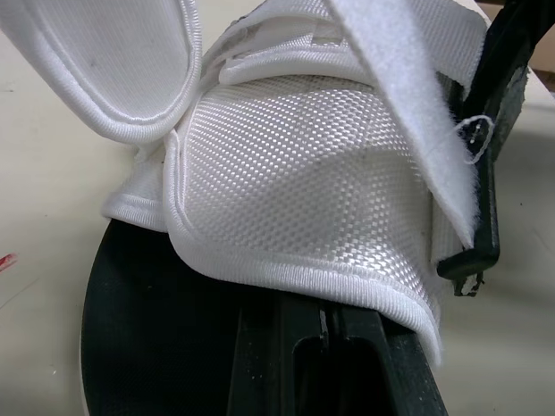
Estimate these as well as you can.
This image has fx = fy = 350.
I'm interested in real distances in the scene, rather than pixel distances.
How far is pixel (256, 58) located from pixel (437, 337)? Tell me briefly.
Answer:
Straight line: 3.1 in.
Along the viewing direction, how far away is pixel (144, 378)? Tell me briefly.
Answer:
It's about 3.6 in away.
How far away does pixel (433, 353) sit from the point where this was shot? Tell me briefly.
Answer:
The camera is 2.7 in from pixel (433, 353).
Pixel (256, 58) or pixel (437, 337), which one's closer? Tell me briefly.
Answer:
That would be pixel (437, 337).
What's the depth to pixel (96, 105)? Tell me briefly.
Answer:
Around 3.0 in.
